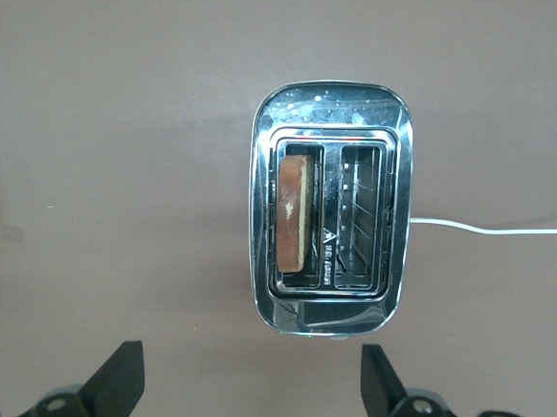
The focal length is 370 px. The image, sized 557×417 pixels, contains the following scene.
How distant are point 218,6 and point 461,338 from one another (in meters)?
0.598

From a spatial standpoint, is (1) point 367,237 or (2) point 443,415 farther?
(1) point 367,237

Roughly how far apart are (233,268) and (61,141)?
305 mm

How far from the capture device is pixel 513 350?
0.565m

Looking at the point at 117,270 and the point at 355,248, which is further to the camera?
the point at 117,270

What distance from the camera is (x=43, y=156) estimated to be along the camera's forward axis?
528mm

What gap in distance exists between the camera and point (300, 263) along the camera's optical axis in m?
0.328

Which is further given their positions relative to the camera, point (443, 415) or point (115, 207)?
point (115, 207)

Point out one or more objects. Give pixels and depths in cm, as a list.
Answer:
- toaster [332,129]: 33.8 cm

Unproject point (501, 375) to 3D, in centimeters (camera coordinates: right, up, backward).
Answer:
(35.4, -26.4, -57.2)

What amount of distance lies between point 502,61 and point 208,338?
1.902ft

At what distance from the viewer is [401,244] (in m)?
0.359

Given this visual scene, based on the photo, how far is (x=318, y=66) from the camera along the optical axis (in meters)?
0.506

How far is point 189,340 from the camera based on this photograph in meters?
0.569

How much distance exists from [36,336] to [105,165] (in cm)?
29.4

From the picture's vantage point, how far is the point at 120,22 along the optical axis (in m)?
0.500

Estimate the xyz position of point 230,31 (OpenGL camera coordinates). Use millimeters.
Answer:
(-65, 238, -500)

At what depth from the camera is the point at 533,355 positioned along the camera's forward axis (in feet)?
1.856
